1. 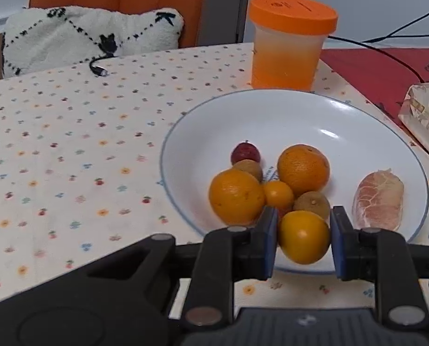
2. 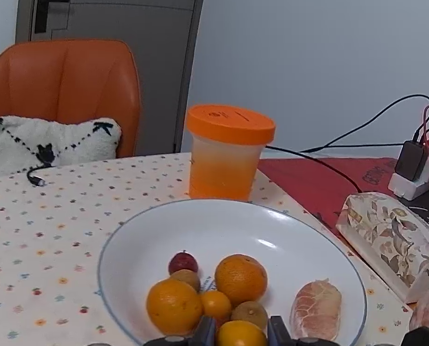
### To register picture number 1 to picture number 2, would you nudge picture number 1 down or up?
Down.

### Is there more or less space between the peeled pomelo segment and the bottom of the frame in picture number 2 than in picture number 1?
Less.

